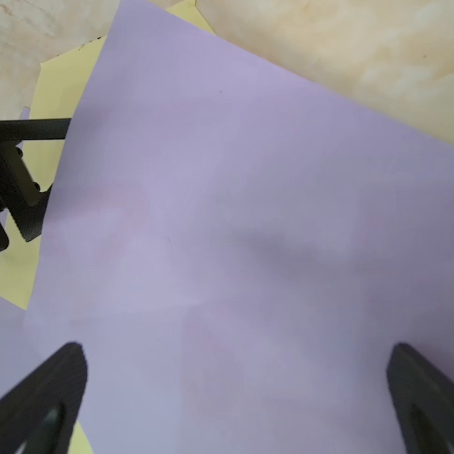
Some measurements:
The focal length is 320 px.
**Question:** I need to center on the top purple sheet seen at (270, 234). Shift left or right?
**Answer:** right

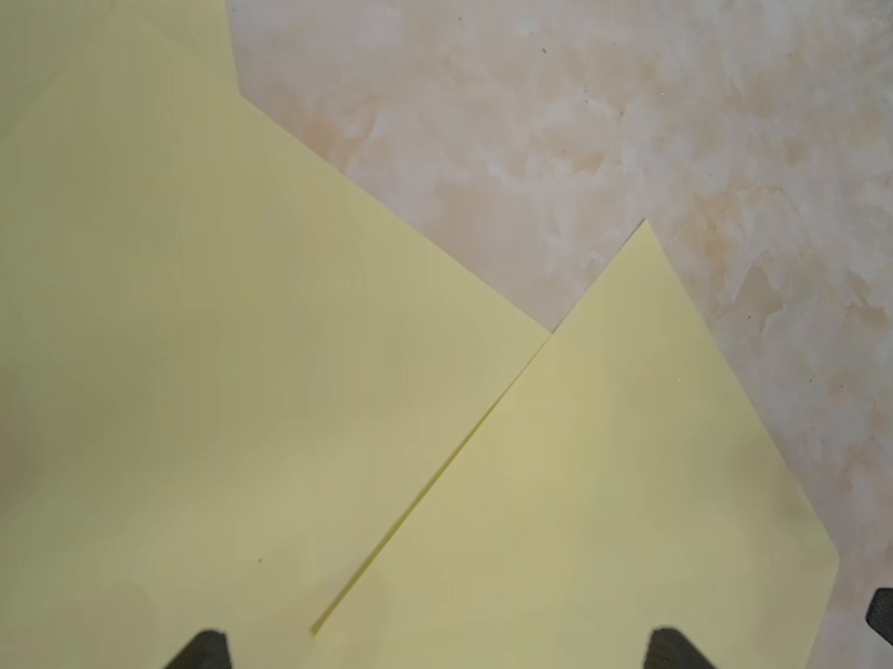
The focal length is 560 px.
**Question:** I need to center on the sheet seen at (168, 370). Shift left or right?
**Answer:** left

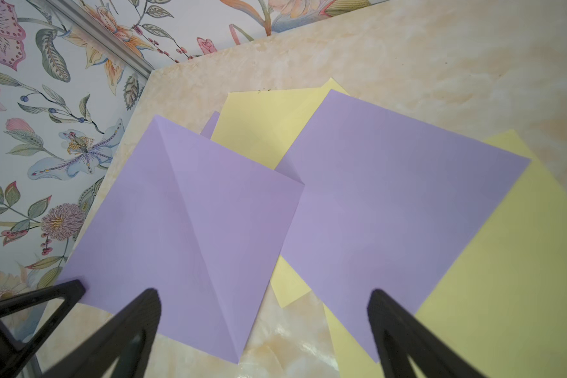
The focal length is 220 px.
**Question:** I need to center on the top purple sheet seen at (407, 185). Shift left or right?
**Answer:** right

